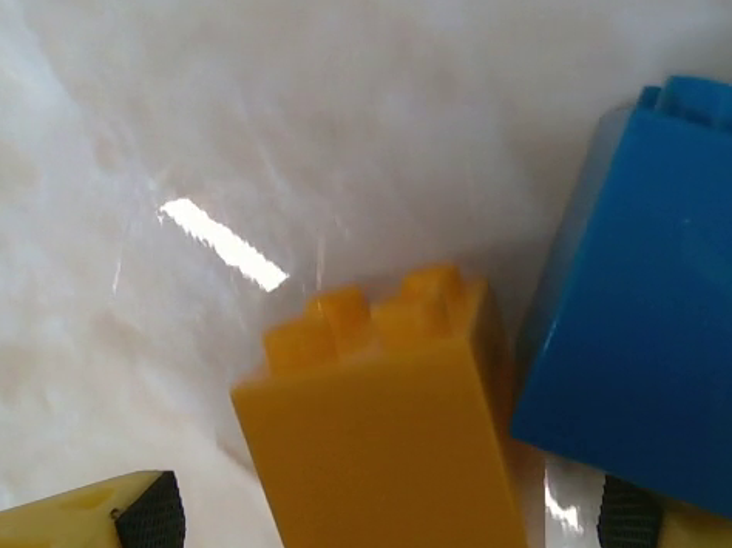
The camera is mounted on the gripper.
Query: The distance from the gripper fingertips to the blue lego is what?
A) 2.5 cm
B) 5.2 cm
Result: B
